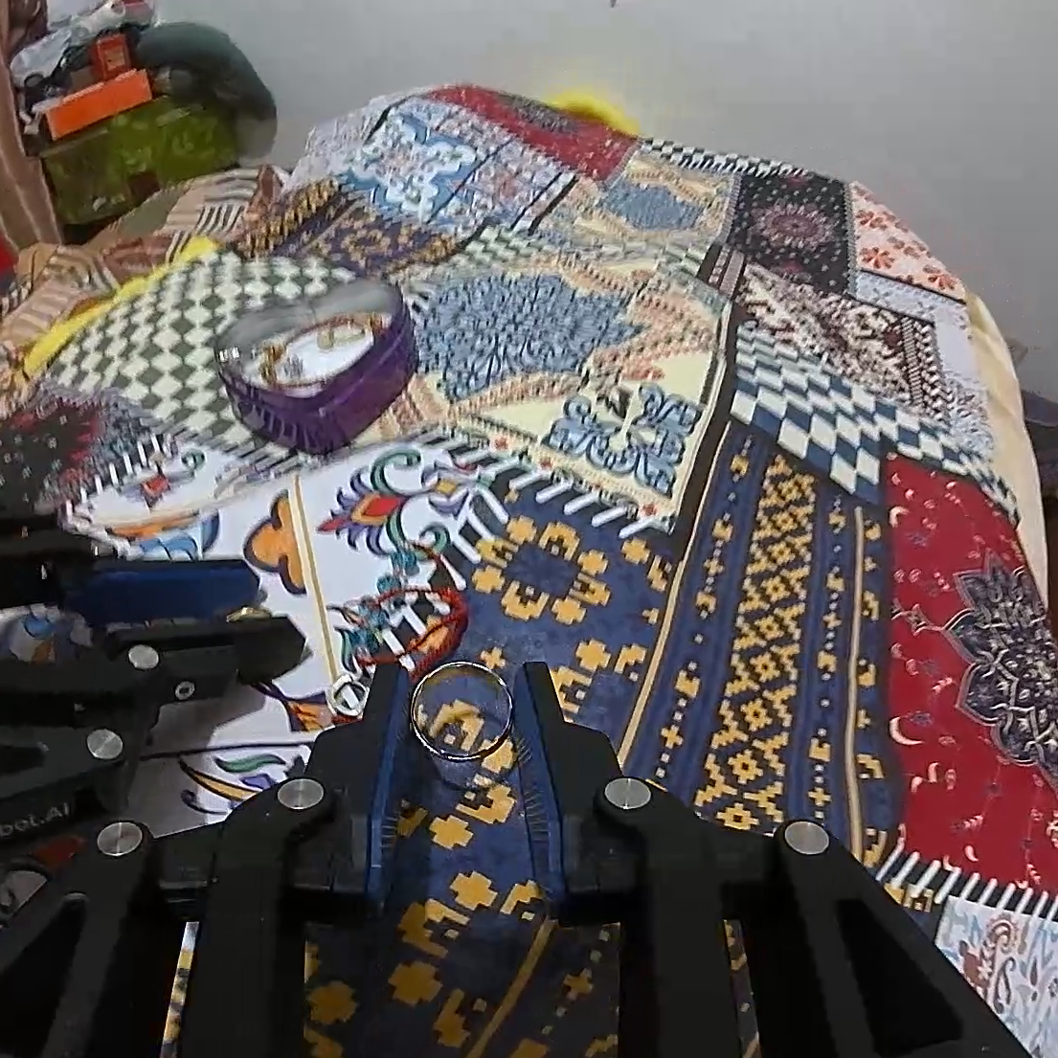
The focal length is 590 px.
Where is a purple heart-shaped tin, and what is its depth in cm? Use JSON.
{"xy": [323, 382], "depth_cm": 24.5}
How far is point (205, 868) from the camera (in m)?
0.07
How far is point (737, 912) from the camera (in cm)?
6.2
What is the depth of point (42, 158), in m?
1.14
